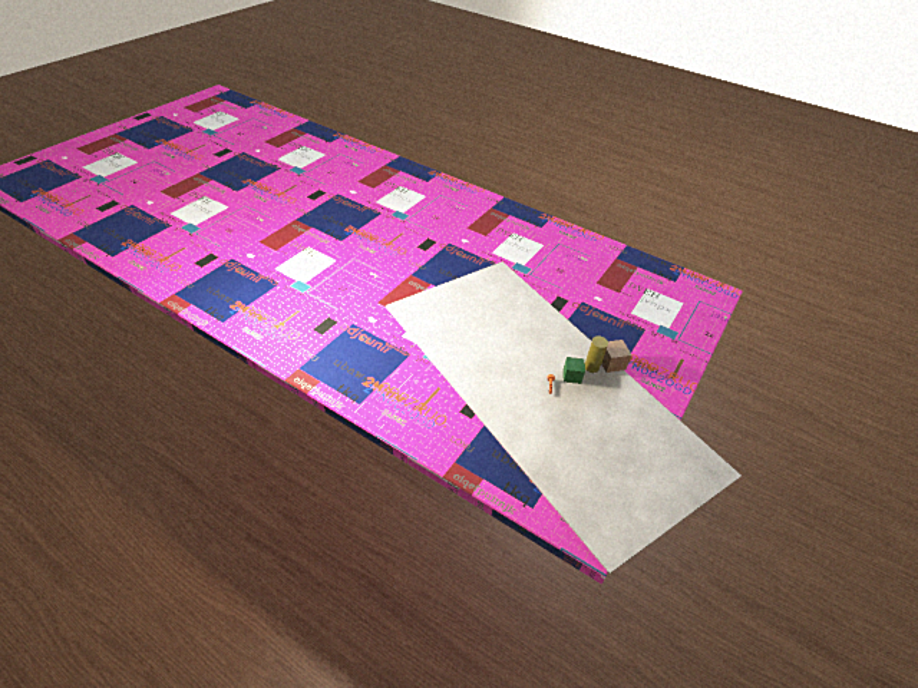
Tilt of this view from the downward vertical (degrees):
45
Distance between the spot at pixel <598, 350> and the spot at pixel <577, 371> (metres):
0.05
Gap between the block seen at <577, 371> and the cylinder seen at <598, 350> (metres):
0.01
